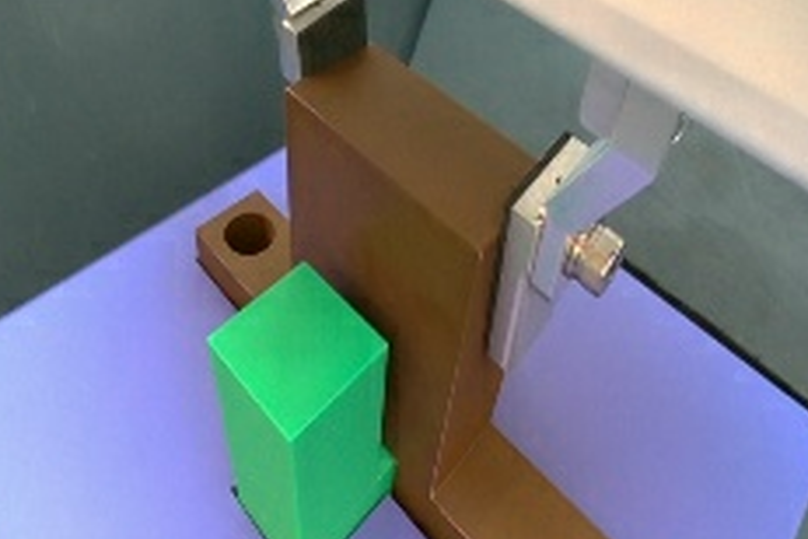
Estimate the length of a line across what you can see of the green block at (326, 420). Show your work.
Actual span ≈ 4.0 cm
Endpoints: (227, 440), (382, 409)
Apparent span = √((382 - 227)² + (440 - 409)²) = 158 px
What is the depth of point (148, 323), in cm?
19.7
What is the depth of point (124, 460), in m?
0.17
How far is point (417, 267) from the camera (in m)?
0.12
